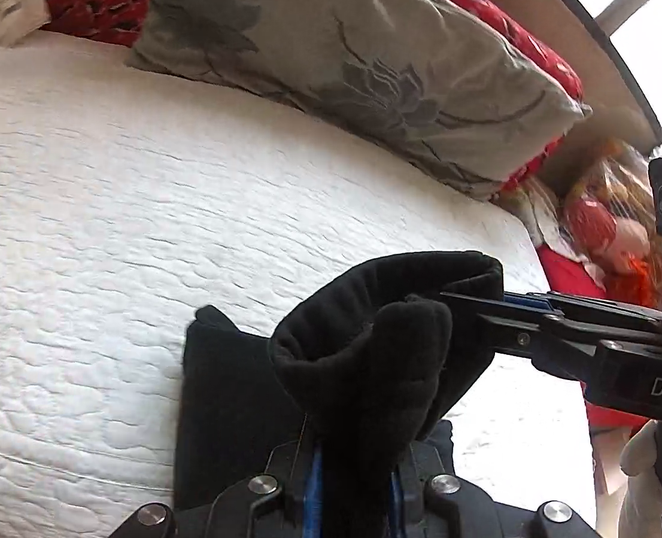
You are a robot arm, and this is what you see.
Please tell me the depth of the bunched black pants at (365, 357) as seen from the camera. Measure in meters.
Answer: That's 0.087 meters.
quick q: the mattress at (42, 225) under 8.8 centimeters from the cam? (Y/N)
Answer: N
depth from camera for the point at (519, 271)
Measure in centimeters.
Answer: Roughly 54.3 centimeters from the viewpoint.
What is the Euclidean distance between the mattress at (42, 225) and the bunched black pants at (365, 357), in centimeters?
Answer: It comes to 25.6 centimeters.
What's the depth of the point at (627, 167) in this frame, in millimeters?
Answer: It's about 808 millimeters away.
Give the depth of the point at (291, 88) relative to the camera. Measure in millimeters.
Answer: It's roughly 478 millimeters from the lens.
